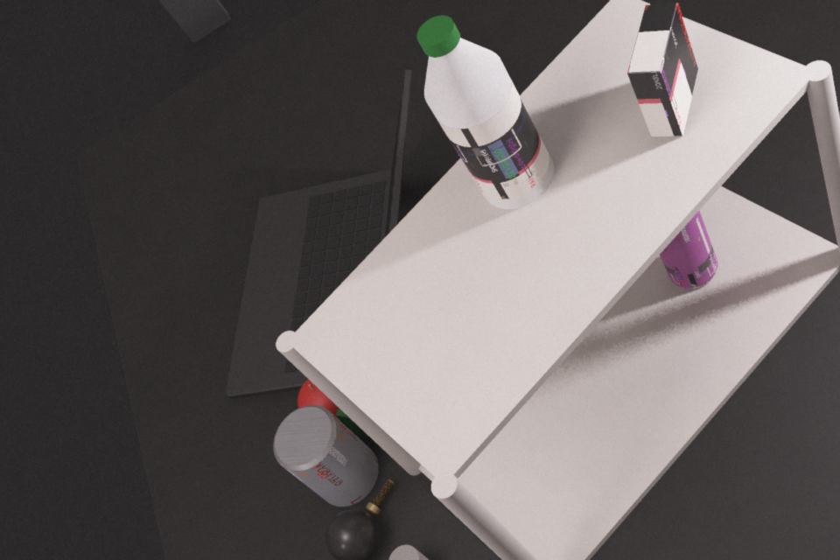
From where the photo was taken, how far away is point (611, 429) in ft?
3.646

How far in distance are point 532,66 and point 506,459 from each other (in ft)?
1.819

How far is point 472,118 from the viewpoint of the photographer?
854mm

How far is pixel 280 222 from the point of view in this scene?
57.38 inches

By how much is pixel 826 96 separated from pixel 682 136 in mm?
121

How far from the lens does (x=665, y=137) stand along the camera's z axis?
923 millimetres

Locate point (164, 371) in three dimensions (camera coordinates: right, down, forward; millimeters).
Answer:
(-330, 118, 1417)

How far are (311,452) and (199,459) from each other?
255 millimetres

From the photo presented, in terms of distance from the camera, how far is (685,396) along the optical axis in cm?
109.7

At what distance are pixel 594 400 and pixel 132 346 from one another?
0.653 metres

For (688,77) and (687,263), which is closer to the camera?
(688,77)

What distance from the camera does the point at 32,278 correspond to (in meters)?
2.992

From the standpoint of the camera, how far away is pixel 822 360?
1.068m

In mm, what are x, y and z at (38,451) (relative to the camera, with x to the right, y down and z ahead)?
(-914, 410, 2639)

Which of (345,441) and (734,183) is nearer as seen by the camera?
(345,441)

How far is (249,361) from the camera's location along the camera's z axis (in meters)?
1.350

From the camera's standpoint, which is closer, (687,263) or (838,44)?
(687,263)
